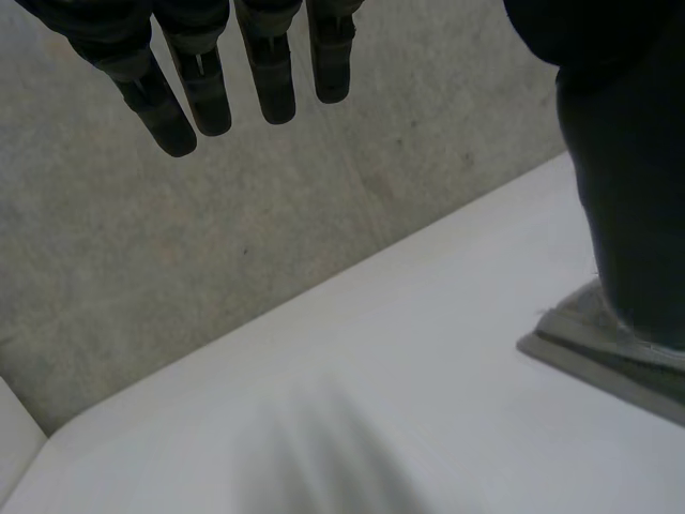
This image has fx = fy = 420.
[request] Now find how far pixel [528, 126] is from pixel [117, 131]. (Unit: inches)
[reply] I get 27.4 in.
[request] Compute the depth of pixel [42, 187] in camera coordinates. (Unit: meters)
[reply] Around 0.548 m.
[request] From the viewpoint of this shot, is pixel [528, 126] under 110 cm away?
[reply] yes
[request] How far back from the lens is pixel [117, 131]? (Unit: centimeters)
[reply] Close to 56.8 cm.
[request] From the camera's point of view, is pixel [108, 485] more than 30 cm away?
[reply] yes
